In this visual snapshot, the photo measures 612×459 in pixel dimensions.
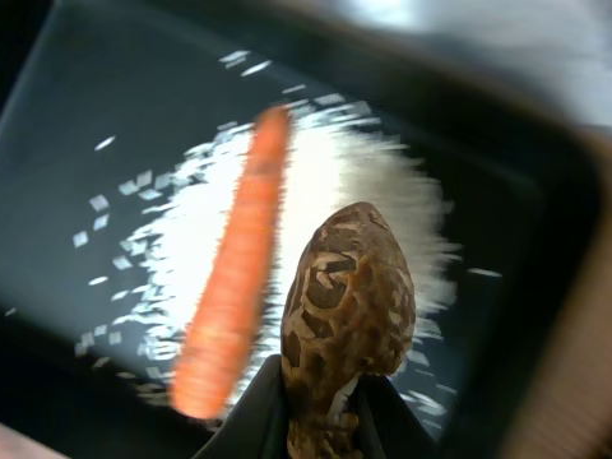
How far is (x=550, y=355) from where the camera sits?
0.182 m

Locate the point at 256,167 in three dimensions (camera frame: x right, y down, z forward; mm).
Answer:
(-20, -26, 175)

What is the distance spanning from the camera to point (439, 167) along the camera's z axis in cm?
18.5

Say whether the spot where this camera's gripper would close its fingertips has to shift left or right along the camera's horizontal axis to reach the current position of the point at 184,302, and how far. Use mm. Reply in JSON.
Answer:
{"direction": "left", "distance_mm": 59}

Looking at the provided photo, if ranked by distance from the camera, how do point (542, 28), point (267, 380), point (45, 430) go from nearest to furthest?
point (267, 380), point (45, 430), point (542, 28)

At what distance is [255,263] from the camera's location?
0.170m

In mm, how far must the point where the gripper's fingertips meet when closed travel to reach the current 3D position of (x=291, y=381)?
18

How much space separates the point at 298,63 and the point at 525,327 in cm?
15.6

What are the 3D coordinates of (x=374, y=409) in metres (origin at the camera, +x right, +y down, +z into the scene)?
(0.011, 0.030, 0.068)

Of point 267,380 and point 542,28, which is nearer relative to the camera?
point 267,380

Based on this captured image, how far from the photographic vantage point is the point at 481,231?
18.4cm

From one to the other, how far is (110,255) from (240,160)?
0.076 m

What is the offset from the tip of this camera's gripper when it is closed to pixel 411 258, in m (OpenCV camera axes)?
(0.045, -0.021, 0.090)

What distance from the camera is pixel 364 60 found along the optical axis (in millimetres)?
175

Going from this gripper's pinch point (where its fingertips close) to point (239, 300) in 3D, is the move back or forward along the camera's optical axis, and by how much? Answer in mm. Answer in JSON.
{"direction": "forward", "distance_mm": 71}

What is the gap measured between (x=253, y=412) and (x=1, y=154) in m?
0.204

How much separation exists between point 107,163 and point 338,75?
0.115 meters

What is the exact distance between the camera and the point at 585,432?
18.0cm

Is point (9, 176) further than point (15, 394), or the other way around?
point (9, 176)

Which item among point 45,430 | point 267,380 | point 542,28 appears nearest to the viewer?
point 267,380

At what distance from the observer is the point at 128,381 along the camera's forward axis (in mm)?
193

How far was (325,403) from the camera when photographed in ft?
0.253

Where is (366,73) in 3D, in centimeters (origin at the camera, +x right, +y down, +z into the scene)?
(2.6, -6.8, 17.9)

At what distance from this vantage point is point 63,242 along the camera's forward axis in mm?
198

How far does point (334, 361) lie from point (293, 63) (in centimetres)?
14.8

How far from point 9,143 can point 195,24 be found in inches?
4.17
